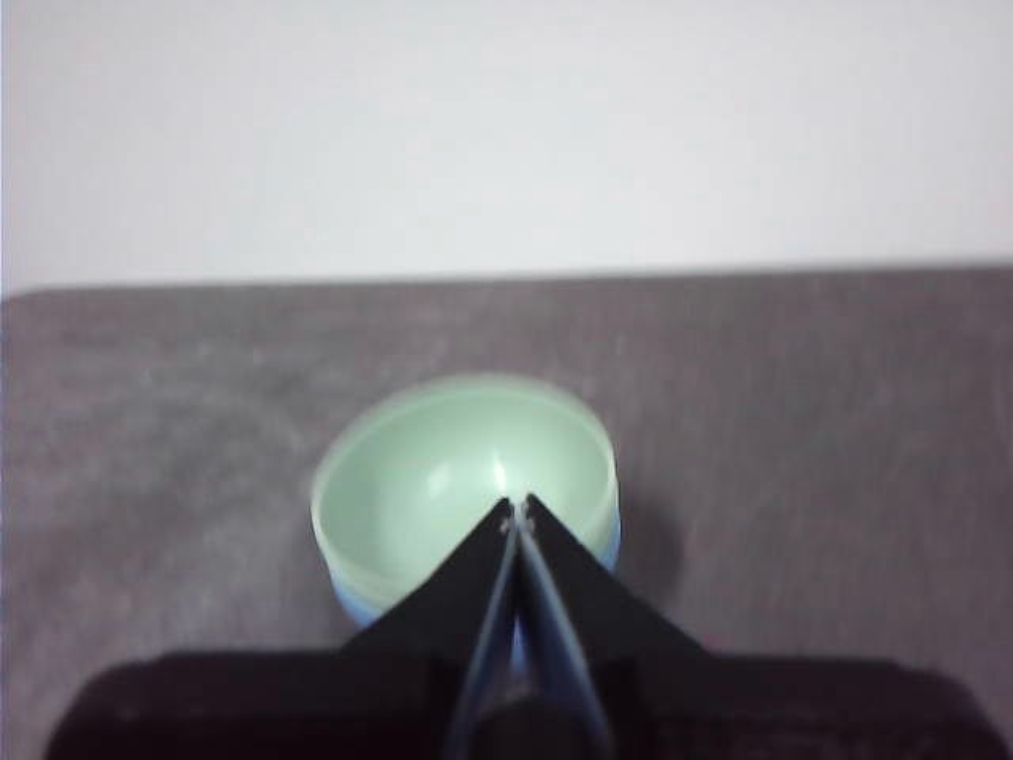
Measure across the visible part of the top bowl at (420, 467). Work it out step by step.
Real size ≈ 13.1 cm
Opposite edges: (313, 517), (612, 449)
Size in pixels = √((612 − 313)² + (517 − 449)²) = 307 px
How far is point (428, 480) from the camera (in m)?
0.384
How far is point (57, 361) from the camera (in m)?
0.730
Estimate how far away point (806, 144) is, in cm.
65.7
